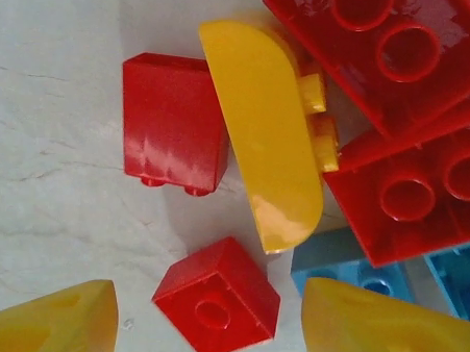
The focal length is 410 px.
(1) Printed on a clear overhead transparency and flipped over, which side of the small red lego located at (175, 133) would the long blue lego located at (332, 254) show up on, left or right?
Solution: Left
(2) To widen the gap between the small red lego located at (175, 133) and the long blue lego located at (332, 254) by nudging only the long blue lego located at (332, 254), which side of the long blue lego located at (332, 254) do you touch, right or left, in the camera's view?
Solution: Left
